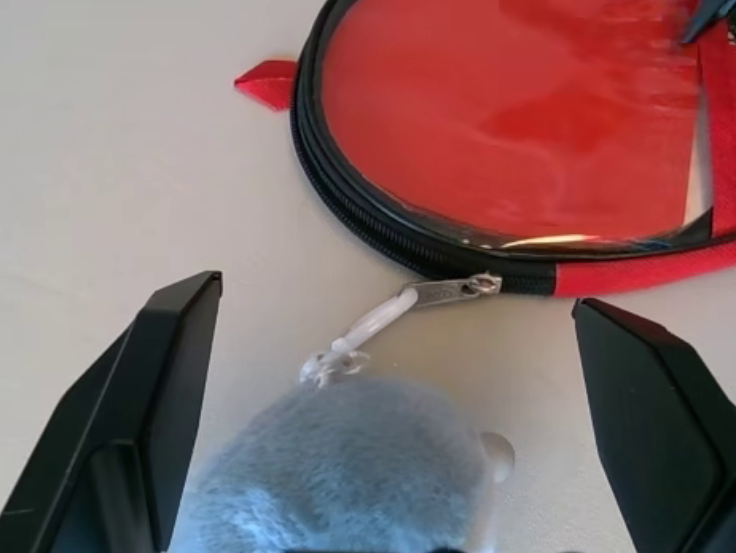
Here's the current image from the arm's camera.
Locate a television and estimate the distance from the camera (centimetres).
No television in view, so I can't say.
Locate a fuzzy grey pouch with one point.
(338,504)
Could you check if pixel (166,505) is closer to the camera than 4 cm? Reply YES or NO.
NO
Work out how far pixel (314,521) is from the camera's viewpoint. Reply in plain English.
That's 13.1 cm.
